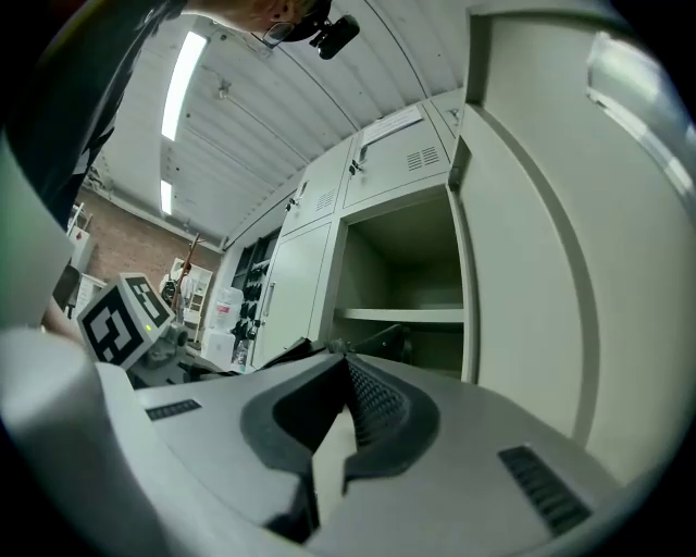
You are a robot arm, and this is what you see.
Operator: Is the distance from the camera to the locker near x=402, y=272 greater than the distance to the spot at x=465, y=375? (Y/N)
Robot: Y
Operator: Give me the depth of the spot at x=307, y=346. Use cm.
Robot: About 16.9 centimeters from the camera.
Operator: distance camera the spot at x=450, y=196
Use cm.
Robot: Close to 22.9 centimeters.
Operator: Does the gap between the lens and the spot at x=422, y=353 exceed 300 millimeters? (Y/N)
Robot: Y
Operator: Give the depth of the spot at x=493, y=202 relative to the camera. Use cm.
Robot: 12.7 centimeters, roughly.
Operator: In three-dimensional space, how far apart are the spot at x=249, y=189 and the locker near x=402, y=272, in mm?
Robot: Close to 2640 millimeters.
